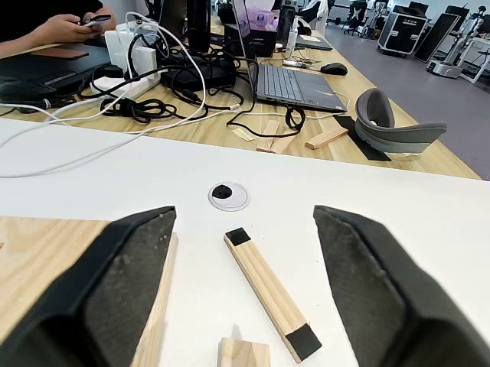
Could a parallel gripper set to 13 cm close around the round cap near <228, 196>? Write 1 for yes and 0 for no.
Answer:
1
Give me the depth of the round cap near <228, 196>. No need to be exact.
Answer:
12 in.
